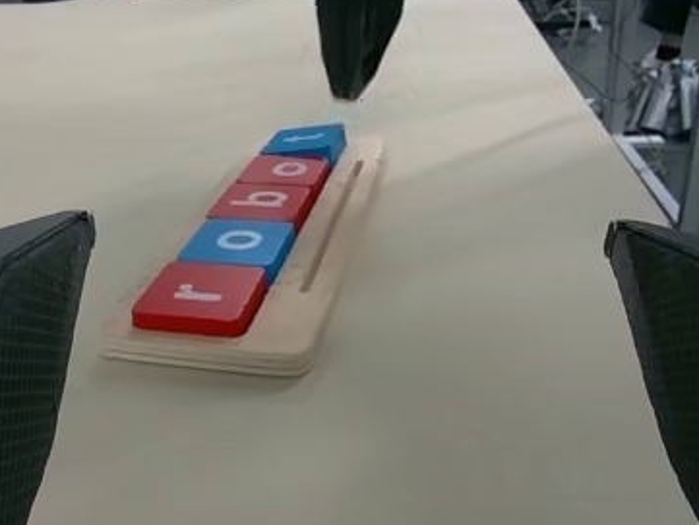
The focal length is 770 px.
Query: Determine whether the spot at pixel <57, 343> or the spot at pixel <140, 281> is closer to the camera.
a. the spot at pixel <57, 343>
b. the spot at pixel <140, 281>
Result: a.
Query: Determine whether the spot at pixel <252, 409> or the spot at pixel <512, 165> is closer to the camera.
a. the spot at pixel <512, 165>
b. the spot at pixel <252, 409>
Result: b.
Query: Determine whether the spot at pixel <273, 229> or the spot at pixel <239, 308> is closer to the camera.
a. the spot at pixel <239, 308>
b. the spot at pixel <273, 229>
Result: a.
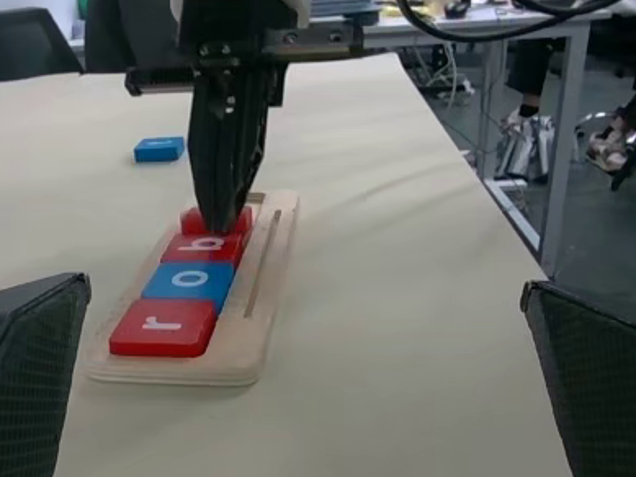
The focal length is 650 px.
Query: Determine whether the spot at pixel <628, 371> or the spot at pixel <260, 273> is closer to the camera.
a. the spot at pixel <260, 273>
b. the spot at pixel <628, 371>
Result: b.
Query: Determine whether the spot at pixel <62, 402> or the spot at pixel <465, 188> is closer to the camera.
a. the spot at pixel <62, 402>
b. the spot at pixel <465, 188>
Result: a.
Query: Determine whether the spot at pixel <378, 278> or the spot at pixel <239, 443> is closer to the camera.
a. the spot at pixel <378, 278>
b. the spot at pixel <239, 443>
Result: b.
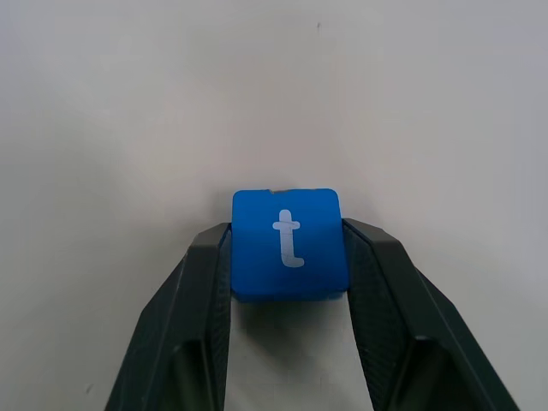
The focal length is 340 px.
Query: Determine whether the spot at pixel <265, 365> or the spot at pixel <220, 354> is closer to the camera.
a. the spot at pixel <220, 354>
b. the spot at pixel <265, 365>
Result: a.
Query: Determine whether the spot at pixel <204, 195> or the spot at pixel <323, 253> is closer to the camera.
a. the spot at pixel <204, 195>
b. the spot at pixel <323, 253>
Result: b.
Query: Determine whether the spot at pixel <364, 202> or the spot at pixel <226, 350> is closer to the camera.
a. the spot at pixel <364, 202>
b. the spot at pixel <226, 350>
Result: b.
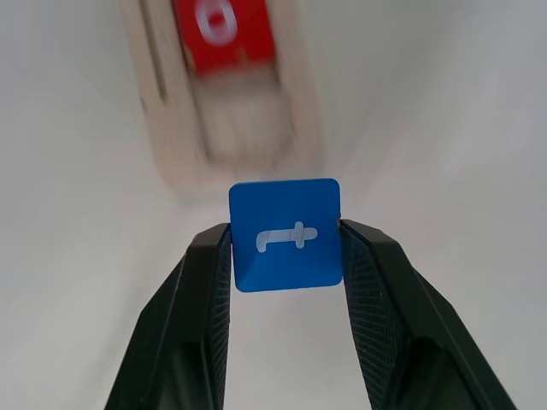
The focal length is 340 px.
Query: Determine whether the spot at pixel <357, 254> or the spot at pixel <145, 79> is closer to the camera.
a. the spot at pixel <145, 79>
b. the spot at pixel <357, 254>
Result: b.
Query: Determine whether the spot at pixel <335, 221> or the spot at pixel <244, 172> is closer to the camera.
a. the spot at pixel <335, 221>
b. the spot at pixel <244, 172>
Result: a.
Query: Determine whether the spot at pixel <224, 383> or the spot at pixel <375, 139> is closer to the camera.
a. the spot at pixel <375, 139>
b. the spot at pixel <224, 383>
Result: b.
